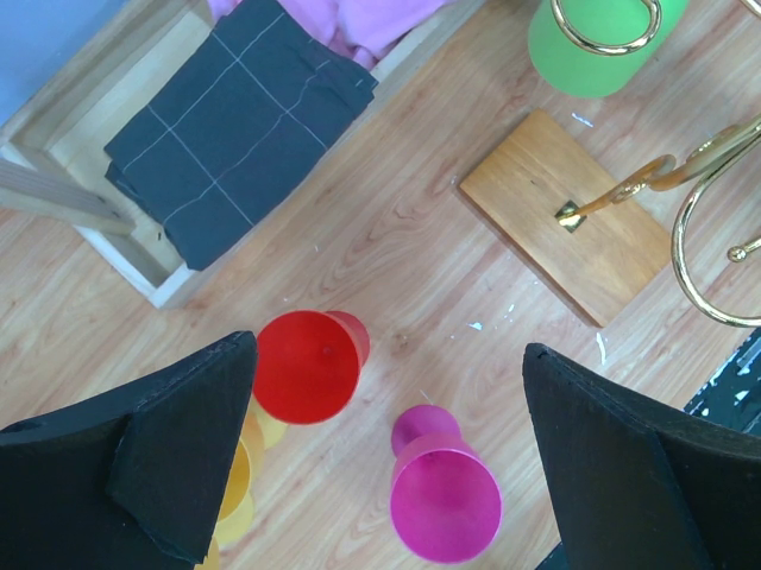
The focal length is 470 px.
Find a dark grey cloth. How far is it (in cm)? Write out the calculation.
Location: (246, 118)
Edge pixels: (155, 217), (315, 40)
Size in the image = √((315 - 155)² + (217 - 40)²) = 239 px
Actual size ≈ 23.2 cm
Distance = focal length × actual size / size in the image = 470 × 23.2 / 239 = 45.6 cm
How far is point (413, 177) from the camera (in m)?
0.50
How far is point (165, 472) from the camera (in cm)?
9.3
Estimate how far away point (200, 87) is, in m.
0.46
